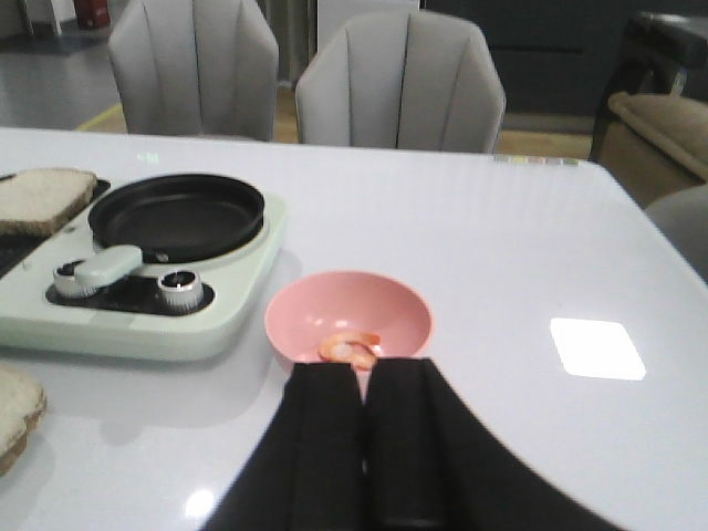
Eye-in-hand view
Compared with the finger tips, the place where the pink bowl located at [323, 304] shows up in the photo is higher.
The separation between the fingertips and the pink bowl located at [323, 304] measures 35.0 cm.
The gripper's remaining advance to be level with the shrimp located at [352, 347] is 29.7 cm.
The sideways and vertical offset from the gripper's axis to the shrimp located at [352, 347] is 0.4 cm to the left and 16.1 cm down.
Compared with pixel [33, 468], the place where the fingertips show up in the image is higher.
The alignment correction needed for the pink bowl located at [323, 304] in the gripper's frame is 2.9 cm to the left and 13.4 cm down.
